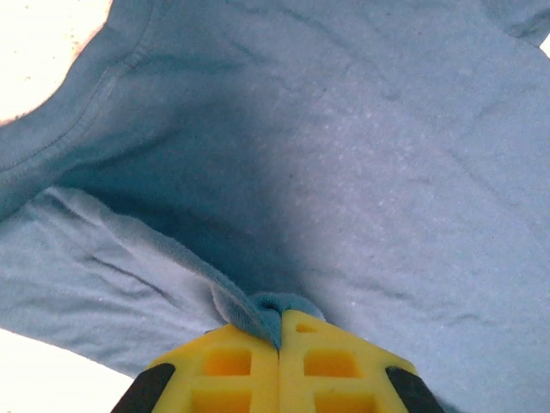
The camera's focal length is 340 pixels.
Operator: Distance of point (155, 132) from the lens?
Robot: About 19.4 centimetres
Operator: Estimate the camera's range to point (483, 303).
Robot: About 30.1 centimetres
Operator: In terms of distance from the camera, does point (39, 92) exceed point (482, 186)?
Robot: No
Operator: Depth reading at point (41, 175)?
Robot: About 18.2 centimetres
